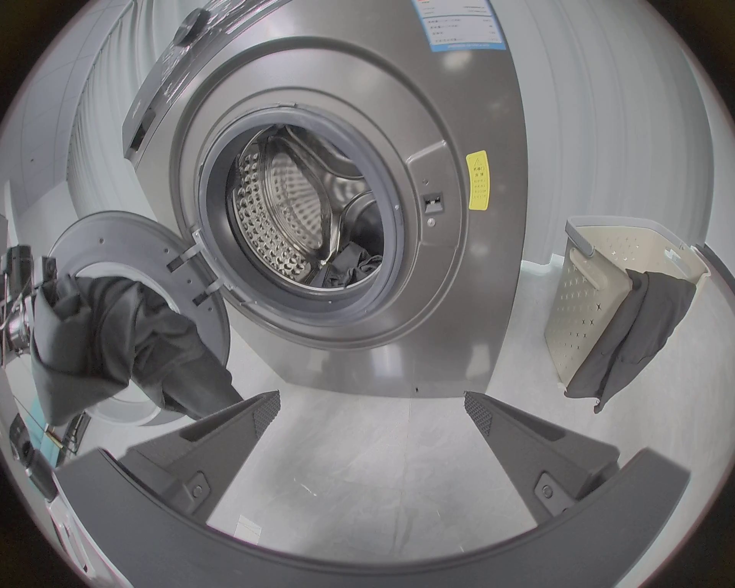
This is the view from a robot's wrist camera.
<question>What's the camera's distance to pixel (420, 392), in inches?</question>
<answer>16.6 inches</answer>
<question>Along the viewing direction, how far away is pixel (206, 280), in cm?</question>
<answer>30.5 centimetres</answer>
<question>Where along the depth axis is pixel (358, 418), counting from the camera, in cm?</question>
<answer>45.6 centimetres</answer>
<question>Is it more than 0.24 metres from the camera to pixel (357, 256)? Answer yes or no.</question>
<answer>Yes</answer>
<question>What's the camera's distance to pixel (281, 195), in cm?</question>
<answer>50.4 centimetres</answer>
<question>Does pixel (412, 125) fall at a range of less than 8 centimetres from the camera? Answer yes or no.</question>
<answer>No</answer>
